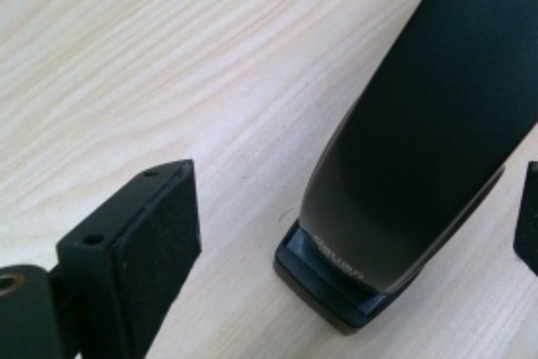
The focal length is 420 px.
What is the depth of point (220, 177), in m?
0.19
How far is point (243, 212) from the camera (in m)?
0.19
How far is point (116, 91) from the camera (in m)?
0.20
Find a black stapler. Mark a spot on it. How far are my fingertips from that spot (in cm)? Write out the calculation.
Where the fingertips would meet: pixel (365, 212), depth ≈ 11.4 cm
Black stapler: pixel (517, 12), depth ≈ 8.4 cm
Forward = object depth − fingertip depth = 8.4 − 11.4 = -3.0 cm
Right of the fingertips ≈ 2.8 cm
Down from the fingertips ≈ -4.2 cm
Total distance = √(forward² + right² + down²) = √((-3.0)² + 2.8² + (-4.2)²) = 5.9 cm
